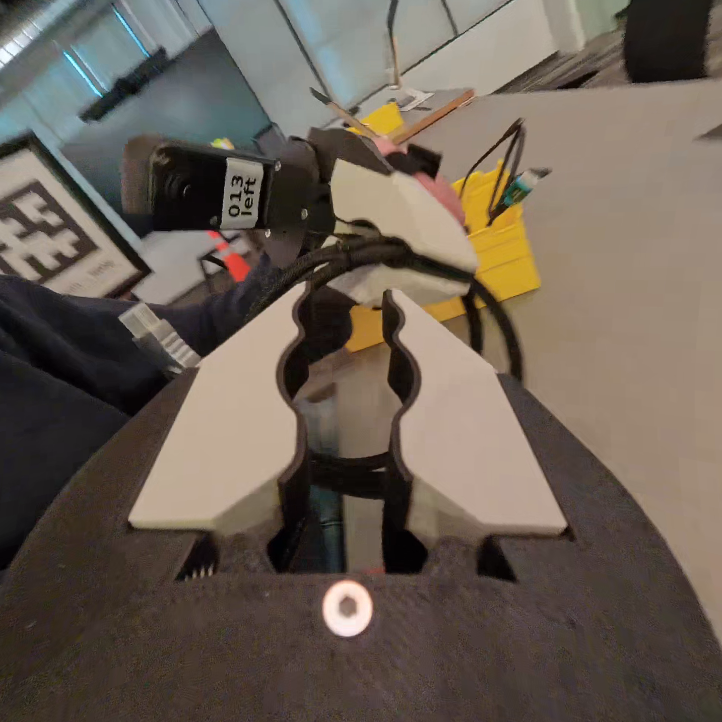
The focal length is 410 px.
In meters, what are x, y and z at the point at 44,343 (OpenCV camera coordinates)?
(-0.259, -0.016, 0.320)

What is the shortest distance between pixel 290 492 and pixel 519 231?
0.429 meters

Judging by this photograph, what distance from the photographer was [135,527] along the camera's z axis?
6.3cm

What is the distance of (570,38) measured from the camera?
4.113 metres

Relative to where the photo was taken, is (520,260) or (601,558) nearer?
(601,558)

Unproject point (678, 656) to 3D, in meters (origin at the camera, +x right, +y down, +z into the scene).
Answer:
(0.038, 0.035, 0.054)

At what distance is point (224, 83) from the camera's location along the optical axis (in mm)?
3070

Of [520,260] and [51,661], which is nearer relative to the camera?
[51,661]

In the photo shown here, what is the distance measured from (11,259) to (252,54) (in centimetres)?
481.1

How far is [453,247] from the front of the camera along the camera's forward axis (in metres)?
0.161

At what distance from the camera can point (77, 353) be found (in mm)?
342

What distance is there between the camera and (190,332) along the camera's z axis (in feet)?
1.400

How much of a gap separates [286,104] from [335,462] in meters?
5.324

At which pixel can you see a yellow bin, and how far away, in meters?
(504, 265), 0.461 meters

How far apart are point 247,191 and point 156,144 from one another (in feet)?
0.203

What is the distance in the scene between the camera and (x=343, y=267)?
16.9 cm

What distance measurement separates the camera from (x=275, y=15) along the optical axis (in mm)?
4007

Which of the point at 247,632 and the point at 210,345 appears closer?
the point at 247,632
